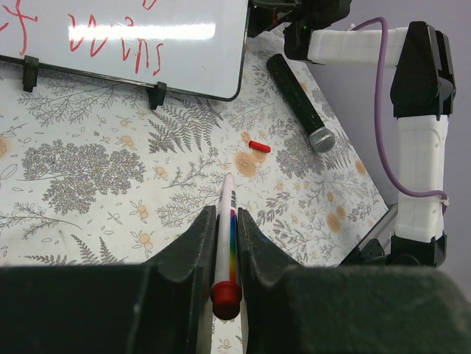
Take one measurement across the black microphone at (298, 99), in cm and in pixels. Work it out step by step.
Actual size ≈ 23.1 cm
Edges: (273, 55), (328, 150)
Size in pixels = √((328 - 273)² + (150 - 55)²) = 110 px
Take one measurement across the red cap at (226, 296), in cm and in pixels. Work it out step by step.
Actual size ≈ 1.1 cm
Edges: (226, 281), (226, 319)
Size in pixels = 319 - 281 = 38 px
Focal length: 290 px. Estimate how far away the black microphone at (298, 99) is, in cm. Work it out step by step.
Depth = focal length · actual size / size in pixels = 290 · 23.1 / 110 = 60.9 cm
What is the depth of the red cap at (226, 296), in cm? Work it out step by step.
Depth = focal length · actual size / size in pixels = 290 · 1.1 / 38 = 8.4 cm
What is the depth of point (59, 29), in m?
0.325
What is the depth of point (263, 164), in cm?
51.0
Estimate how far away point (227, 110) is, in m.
0.508
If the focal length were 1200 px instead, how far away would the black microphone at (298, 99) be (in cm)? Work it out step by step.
Depth = focal length · actual size / size in pixels = 1200 · 23.1 / 110 = 252.0 cm
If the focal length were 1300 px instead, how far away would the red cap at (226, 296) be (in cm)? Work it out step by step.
Depth = focal length · actual size / size in pixels = 1300 · 1.1 / 38 = 37.6 cm
